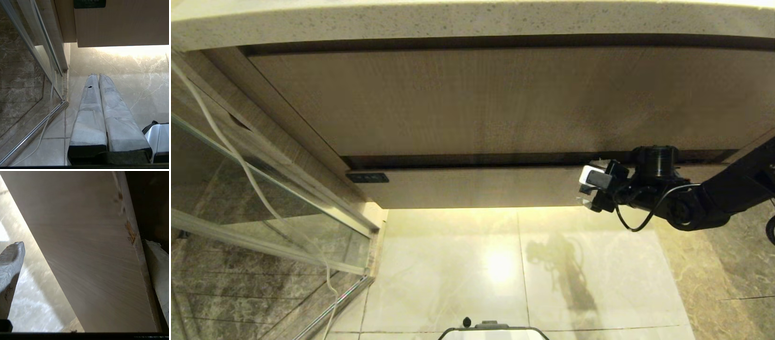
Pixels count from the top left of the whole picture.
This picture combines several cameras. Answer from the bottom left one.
Measure how much further back the surface at (26,310) is relative to the surface at (18,186). Give it in millimeters. Format: JSON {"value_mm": 352}
Measure how much further back the surface at (15,320) is relative to the surface at (113,297). Give it in millimeters. Format: JSON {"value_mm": 374}
Measure how much further back the surface at (52,301) is relative to the surface at (94,247). Give it in millimeters. Format: JSON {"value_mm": 451}
Let me know the depth of the surface at (59,299). Give it in millimeters. Format: JSON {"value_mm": 592}
how far away is the surface at (26,310) from the surface at (113,297)
Give it in millimeters. Format: JSON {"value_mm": 483}
How far is the surface at (18,186) located from the surface at (15,320)? Give it in millimeters. Format: JSON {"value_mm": 499}
